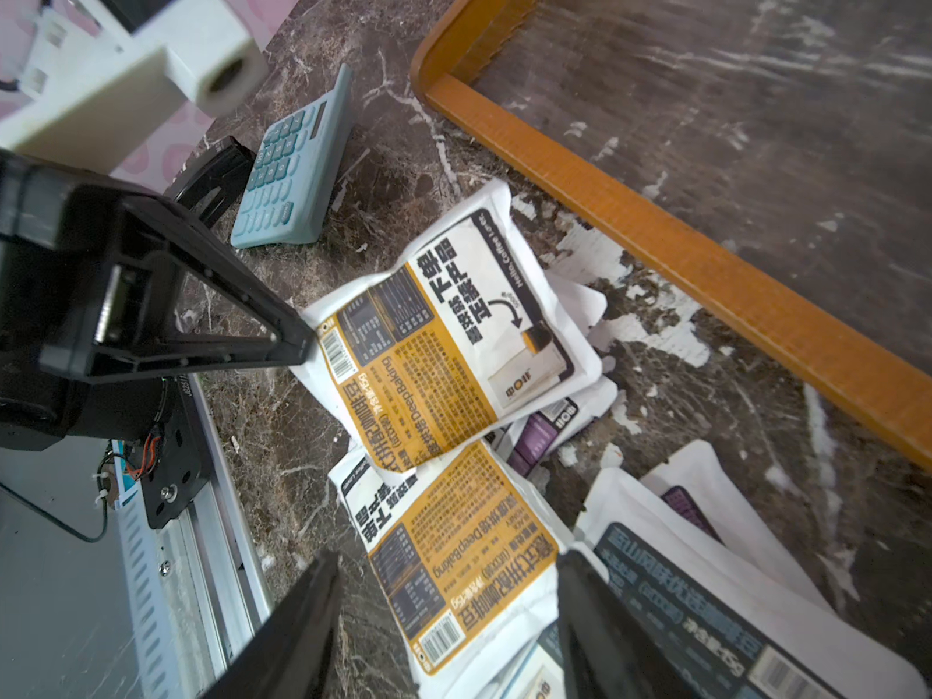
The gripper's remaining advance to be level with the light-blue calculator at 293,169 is 278 mm.
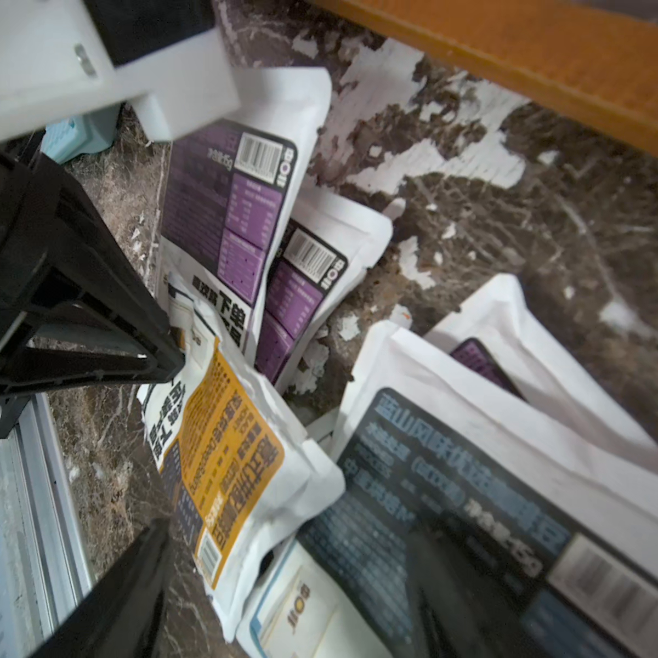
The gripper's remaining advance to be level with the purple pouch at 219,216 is 81 mm.
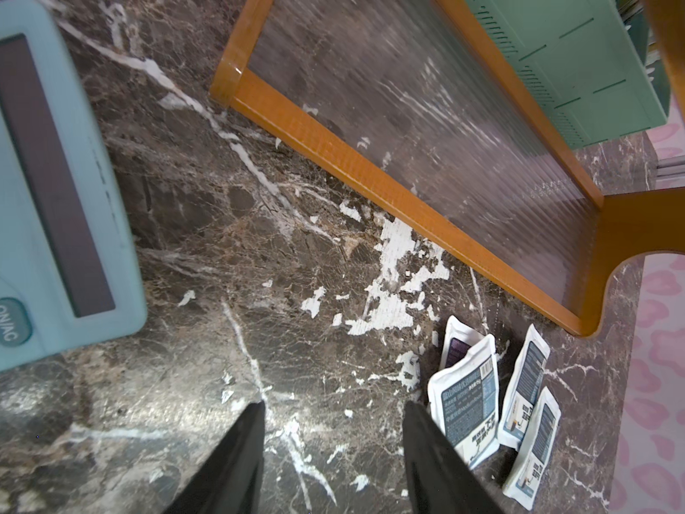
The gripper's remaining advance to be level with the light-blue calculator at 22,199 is 43 mm.
